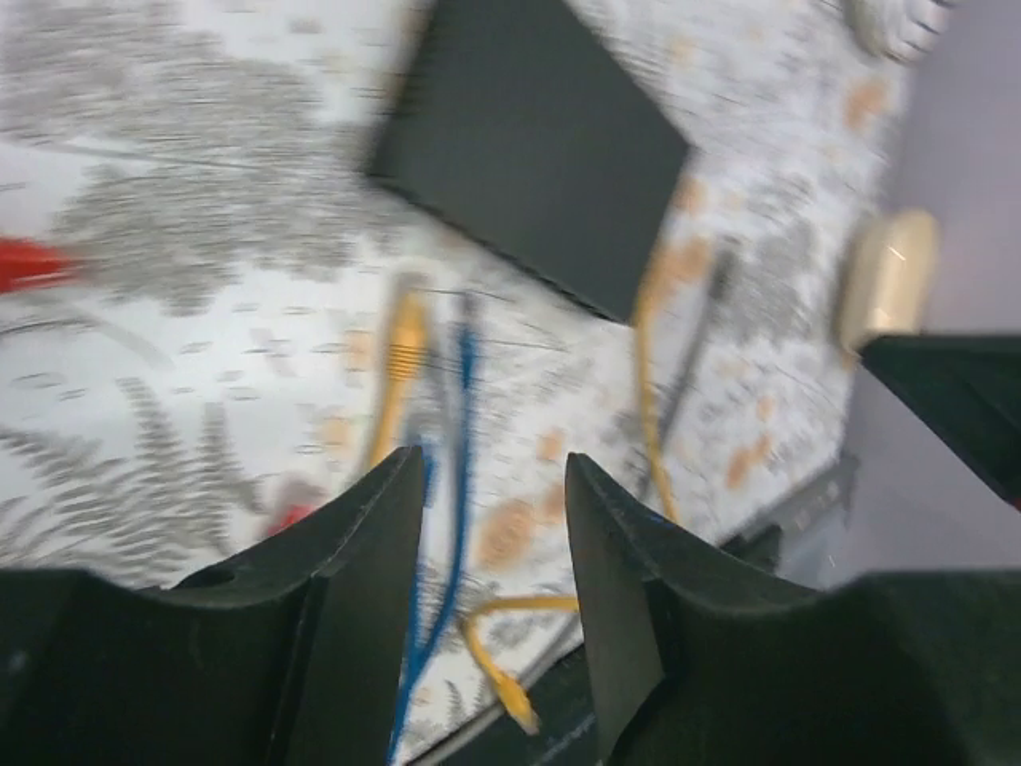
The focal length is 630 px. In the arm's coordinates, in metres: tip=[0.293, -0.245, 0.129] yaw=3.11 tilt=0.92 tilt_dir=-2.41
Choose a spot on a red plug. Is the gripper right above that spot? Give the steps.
Red plug: pixel (29, 264)
Spot straight below the gripper: (281, 371)
Offset right in the image ≈ -0.069 m
Offset up in the image ≈ 0.043 m
Image right, in the arm's axes = (cos(yaw), sin(yaw)) = (cos(3.11), sin(3.11)) = (-1.000, 0.032)
Image up, in the arm's axes = (-sin(yaw), cos(yaw)) = (-0.032, -1.000)
Move = offset right × image right + offset up × image up = -0.069 × (-1.000, 0.032) + 0.043 × (-0.032, -1.000) = (0.068, -0.045) m
Target = tip + move = (0.293, -0.245) + (0.068, -0.045) = (0.361, -0.290) m
Length of the move = √(0.068² + (-0.045)²) = 0.082 m
Lined up (within 0.02 m)? 0.082 ≥ 0.02, so no
